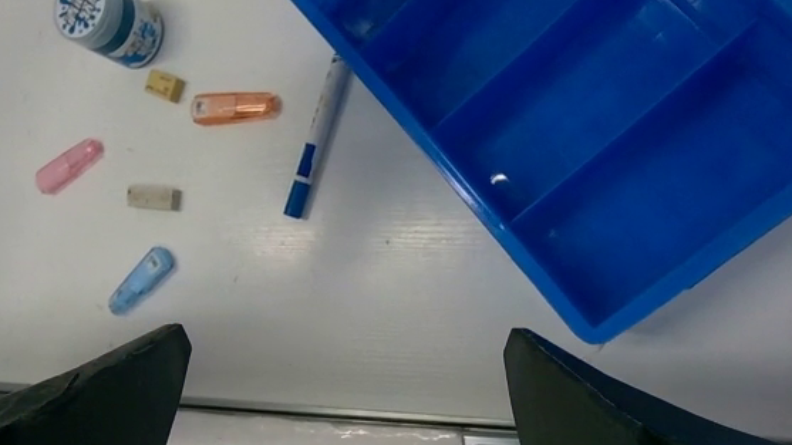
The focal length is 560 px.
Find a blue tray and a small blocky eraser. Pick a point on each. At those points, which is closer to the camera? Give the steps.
Blue tray: at (600, 84), depth ≈ 39.1 cm
Small blocky eraser: at (168, 87), depth ≈ 51.7 cm
Depths: 39.1 < 51.7
Answer: blue tray
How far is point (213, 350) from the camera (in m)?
0.51
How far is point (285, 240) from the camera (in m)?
0.48
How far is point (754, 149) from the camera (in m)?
0.36
